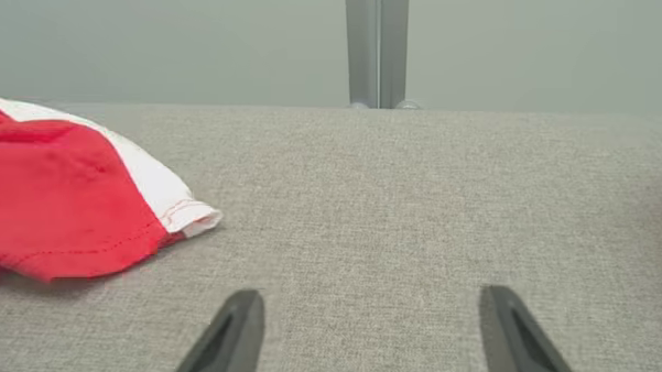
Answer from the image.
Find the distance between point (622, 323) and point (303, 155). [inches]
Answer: My estimate is 7.5 in.
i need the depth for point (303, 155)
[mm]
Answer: Its depth is about 321 mm.
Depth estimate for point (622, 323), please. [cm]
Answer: Roughly 19.4 cm from the viewpoint.
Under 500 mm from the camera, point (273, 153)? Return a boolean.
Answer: True
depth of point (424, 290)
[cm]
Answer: It's about 21.3 cm away.
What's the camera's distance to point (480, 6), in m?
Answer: Estimated at 0.653 m.
